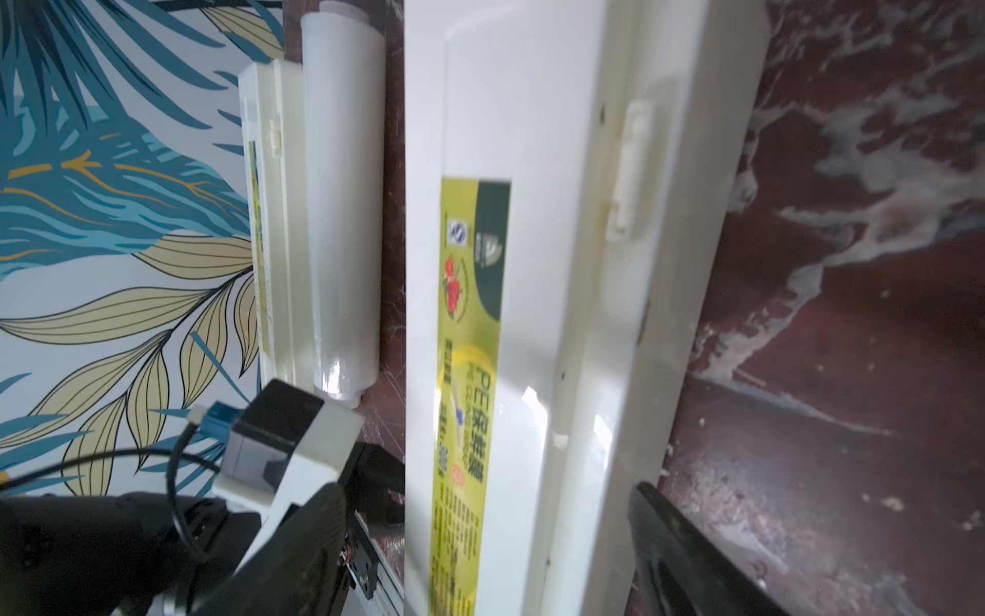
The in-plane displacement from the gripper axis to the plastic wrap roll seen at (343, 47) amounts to 0.112 m left and 0.133 m up.
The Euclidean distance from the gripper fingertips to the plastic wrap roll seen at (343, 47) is 0.314 m.
